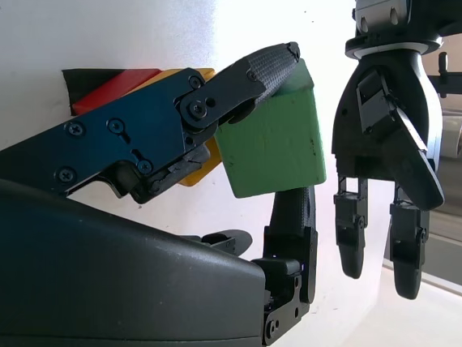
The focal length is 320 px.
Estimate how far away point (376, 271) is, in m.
0.786
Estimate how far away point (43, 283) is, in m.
0.051
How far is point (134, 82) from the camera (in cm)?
20.1
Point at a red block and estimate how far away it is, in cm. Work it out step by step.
Location: (130, 79)
Edges: (76, 112), (146, 69)
Span in pixels = √((146 − 76)² + (112 − 69)²) = 82 px
True span ≈ 5.5 cm
Depth = focal length × true span / span in pixels = 320 × 5.5 / 82 = 21.5 cm
